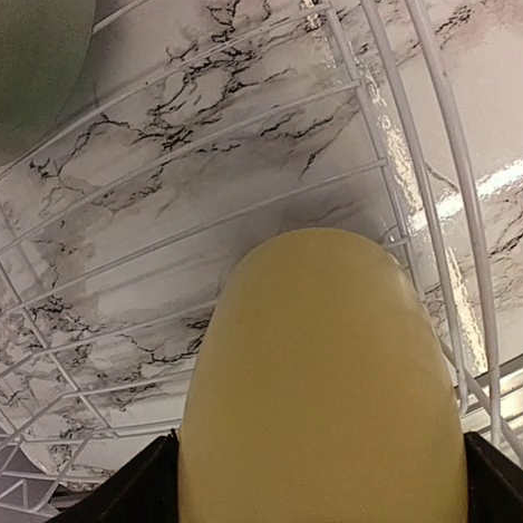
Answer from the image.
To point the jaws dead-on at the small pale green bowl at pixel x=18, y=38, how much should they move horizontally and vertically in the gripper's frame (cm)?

Shift 9.6cm to the left and 11.9cm up.

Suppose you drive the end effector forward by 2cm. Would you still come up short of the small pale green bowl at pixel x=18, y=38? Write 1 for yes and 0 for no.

1

